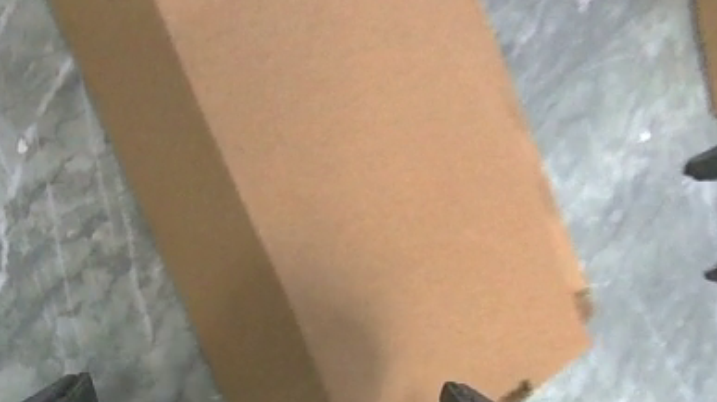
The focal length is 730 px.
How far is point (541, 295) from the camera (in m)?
0.200
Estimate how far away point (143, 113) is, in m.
0.173
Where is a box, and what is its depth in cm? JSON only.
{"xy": [271, 21], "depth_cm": 16.3}
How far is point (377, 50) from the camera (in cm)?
17.8
